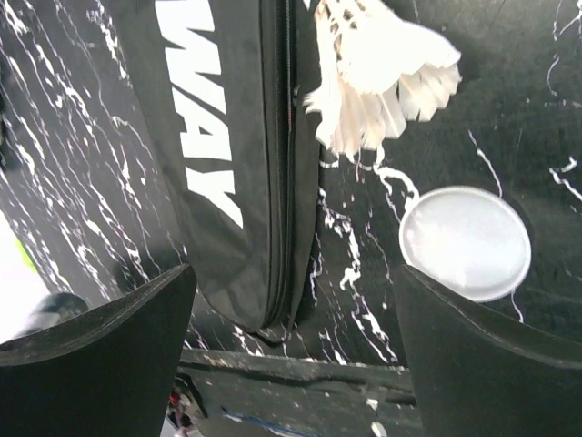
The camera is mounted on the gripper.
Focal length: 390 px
Prompt: If someone blew on the round white lid from the side facing away from the middle of the photo, which way would it drift in the image, right or left?
1) right
2) left
Response: 2)

Prompt: Relative to the round white lid, does the gripper go toward or away from it when sliding slightly right in the camera's view?
1) toward
2) away from
Response: 1)

